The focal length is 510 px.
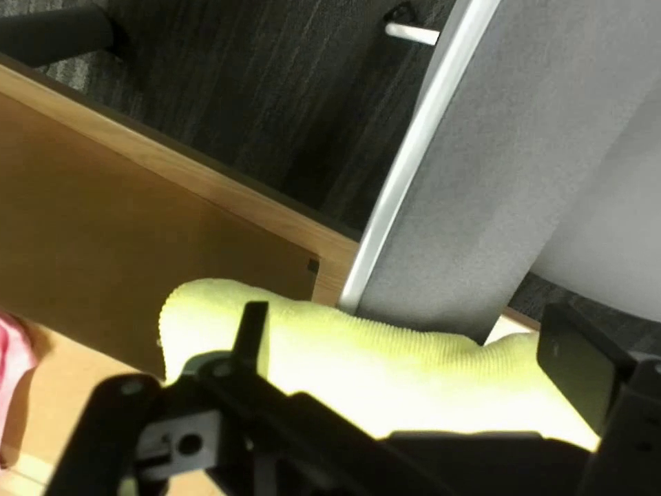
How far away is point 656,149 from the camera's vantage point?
2.115 feet

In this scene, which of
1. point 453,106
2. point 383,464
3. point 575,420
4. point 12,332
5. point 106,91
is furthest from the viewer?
point 106,91

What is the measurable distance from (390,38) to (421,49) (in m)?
0.078

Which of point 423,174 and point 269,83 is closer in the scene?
point 423,174

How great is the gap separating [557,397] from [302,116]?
46.25 inches

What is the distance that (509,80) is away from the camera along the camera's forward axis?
0.515 ft

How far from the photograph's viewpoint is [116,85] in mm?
1292

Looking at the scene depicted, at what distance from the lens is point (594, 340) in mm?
134

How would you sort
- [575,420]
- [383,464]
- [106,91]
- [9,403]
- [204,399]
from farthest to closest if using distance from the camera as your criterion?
[106,91], [9,403], [575,420], [204,399], [383,464]

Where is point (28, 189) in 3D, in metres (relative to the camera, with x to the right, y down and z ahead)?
(-0.268, -0.052, 0.439)

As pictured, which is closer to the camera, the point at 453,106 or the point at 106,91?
the point at 453,106

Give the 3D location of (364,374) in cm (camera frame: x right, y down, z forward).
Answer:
(1.3, 4.9, 19.4)

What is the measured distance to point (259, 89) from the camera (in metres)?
1.263

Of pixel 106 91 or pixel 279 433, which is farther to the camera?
pixel 106 91

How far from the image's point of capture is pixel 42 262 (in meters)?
0.381

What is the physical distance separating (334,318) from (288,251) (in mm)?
372

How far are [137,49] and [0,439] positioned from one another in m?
1.105

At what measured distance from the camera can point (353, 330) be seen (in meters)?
0.199

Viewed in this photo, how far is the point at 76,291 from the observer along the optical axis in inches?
14.77

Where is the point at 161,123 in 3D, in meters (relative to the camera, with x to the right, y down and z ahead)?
(-0.450, -0.331, 1.328)

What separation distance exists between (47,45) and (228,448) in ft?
3.455

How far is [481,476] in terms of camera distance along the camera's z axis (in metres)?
0.086

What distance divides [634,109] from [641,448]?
0.435 ft
